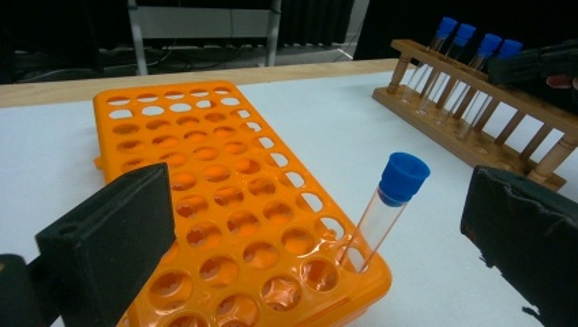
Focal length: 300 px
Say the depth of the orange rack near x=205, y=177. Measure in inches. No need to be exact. 8 in
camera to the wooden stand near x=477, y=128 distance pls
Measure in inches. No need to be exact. 15 in
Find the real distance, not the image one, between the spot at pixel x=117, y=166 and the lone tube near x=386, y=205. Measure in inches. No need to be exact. 6 in
